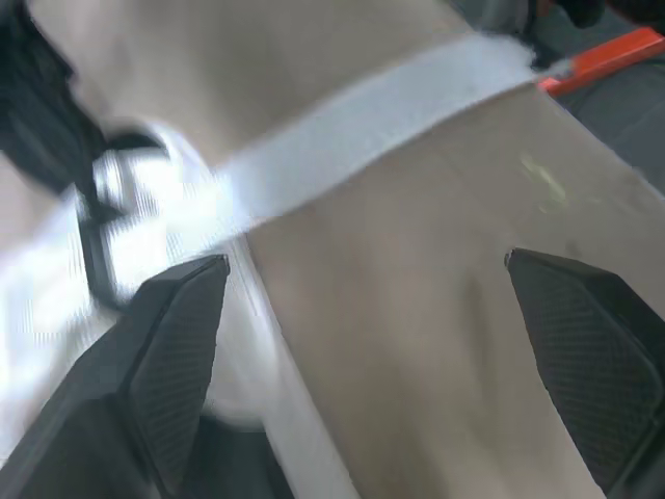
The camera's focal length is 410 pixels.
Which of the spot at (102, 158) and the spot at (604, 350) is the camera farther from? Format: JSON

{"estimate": "spot at (102, 158)"}

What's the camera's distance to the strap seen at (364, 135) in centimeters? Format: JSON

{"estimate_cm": 14.5}

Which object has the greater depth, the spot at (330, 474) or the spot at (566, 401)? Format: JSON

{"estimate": "spot at (330, 474)"}

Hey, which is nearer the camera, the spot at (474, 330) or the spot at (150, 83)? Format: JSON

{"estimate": "spot at (474, 330)"}

